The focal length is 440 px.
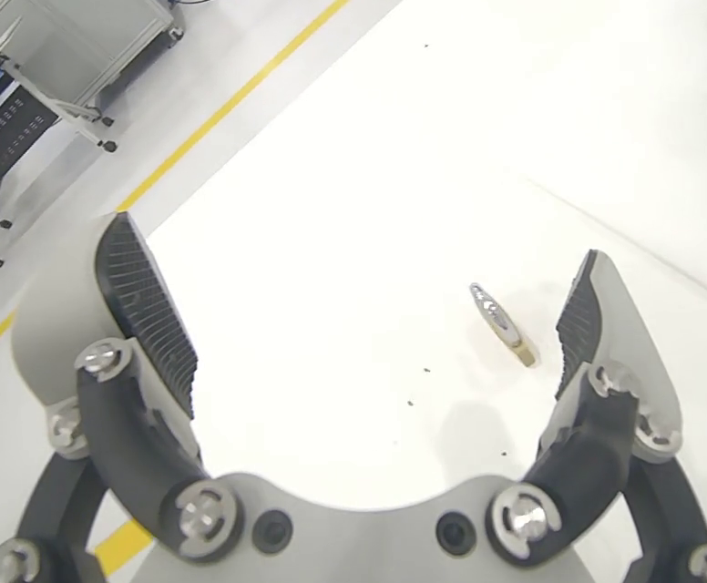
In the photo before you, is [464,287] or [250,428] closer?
[464,287]

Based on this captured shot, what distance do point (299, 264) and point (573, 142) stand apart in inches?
9.37

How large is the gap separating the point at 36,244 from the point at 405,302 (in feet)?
9.81

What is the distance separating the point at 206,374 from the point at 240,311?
0.06 m

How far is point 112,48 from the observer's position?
2.68 metres

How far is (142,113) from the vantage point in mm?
2554

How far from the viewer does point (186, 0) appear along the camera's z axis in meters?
3.03

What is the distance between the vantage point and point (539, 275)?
275 mm

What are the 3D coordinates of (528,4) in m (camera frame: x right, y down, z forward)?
(0.160, -0.260, 0.355)

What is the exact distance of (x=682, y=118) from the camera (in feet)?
0.84

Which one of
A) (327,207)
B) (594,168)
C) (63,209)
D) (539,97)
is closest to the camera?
(594,168)

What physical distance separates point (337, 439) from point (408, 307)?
10.2cm

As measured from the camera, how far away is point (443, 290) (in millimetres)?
306

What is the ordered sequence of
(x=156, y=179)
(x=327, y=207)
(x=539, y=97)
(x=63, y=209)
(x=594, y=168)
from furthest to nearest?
(x=63, y=209), (x=156, y=179), (x=327, y=207), (x=539, y=97), (x=594, y=168)

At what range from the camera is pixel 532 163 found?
0.30m

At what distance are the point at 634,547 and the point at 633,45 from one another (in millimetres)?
325

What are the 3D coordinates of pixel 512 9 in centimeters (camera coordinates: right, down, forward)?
(14.7, -26.0, 36.3)

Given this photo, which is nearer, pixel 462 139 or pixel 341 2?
pixel 462 139

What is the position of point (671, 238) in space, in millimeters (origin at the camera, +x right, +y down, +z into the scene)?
(187, -30, 242)

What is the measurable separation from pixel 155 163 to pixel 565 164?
2.32 meters

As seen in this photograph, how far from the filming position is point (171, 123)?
7.518ft

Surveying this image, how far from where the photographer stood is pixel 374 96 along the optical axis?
0.41 m

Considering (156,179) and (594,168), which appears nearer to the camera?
(594,168)
